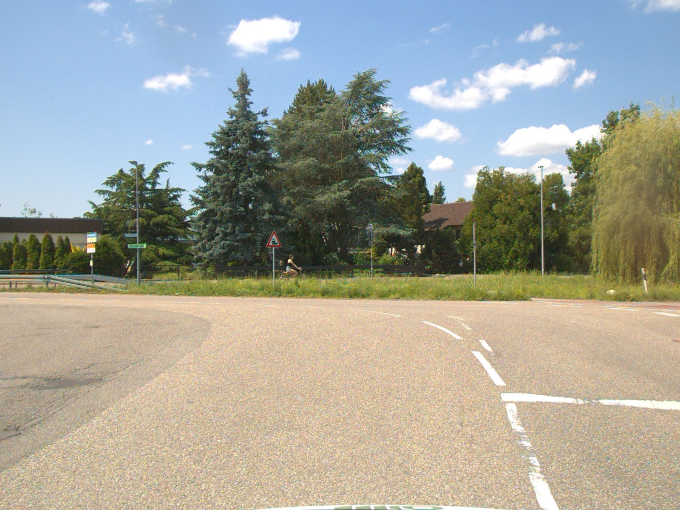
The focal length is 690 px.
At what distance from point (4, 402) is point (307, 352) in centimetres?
429

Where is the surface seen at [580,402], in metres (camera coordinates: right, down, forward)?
(2.49, 1.46, 7.06)

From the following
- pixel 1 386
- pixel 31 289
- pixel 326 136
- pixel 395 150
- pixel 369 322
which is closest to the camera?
pixel 1 386

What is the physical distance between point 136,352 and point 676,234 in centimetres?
3070

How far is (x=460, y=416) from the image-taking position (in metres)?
6.46

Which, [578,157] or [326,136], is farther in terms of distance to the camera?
[578,157]

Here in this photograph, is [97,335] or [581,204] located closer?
[97,335]

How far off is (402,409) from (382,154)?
49.6m

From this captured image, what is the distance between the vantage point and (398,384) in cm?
788

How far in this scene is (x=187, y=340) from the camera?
11.8m

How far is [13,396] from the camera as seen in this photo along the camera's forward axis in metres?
7.49

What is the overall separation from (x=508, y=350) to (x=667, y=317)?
703 centimetres

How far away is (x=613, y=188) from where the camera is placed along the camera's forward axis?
38110mm

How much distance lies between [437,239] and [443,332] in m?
51.7

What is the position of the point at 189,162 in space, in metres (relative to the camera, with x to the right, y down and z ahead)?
(-10.89, -6.35, 49.79)

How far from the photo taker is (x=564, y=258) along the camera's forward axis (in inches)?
2313

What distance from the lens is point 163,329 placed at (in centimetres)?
1352

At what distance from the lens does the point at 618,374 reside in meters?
8.61

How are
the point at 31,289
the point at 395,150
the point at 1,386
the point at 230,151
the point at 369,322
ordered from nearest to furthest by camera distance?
the point at 1,386, the point at 369,322, the point at 31,289, the point at 230,151, the point at 395,150

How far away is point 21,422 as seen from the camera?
21.2ft

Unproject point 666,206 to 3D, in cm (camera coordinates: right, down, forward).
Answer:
(1671, -235, 3487)

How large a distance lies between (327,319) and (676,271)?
25.4 metres

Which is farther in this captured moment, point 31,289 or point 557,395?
point 31,289
